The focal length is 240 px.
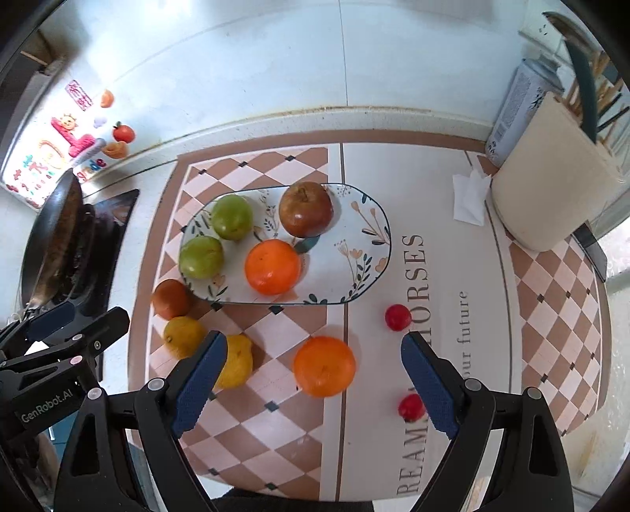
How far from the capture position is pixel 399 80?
0.895 ft

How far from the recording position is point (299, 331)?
0.905 feet

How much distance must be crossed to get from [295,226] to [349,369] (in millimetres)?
160

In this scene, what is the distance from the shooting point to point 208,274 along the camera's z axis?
10.88 inches

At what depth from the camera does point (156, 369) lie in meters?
0.278

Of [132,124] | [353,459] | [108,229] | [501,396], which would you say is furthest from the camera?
[108,229]

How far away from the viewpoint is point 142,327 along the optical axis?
11.90 inches

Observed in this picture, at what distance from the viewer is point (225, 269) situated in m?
0.306

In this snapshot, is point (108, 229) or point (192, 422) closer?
point (192, 422)

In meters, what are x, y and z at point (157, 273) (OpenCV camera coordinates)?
(-0.248, 0.010, 0.329)

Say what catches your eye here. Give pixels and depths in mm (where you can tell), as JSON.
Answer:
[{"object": "white tissue", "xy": [469, 195], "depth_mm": 285}, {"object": "brown-red apple", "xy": [306, 209], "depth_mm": 257}, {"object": "can", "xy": [520, 106]}, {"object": "cream utensil holder", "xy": [551, 185]}, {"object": "oval floral plate", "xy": [354, 252], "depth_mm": 289}, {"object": "orange", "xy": [273, 266], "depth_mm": 245}]

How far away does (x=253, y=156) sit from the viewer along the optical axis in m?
0.379

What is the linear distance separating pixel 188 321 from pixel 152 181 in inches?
13.67

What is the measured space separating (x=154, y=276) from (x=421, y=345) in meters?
0.380

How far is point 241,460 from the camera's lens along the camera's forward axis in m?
0.226

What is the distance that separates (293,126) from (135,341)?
442 mm

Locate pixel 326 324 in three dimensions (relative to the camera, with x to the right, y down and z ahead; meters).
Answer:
(0.015, 0.065, 0.275)

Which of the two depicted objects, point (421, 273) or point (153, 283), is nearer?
point (421, 273)
